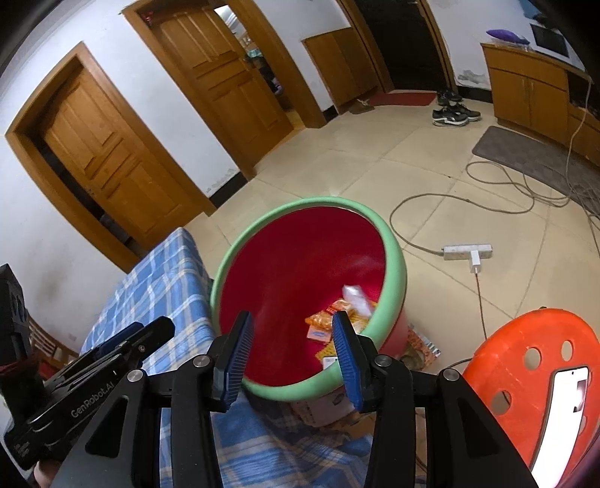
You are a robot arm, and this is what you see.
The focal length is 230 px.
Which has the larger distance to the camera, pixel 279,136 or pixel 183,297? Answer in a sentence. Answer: Of pixel 279,136 and pixel 183,297, the more distant from the viewpoint is pixel 279,136.
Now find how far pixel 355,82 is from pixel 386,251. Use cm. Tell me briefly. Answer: The distance of pixel 386,251 from pixel 355,82 is about 251.9 cm.
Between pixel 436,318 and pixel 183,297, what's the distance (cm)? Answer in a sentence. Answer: The segment joining pixel 436,318 and pixel 183,297 has a length of 66.4 cm.
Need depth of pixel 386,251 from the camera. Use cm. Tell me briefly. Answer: The depth at pixel 386,251 is 18.9 cm.
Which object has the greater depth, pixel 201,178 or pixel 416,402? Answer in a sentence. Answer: Between pixel 416,402 and pixel 201,178, the one that lies farther from the camera is pixel 201,178.
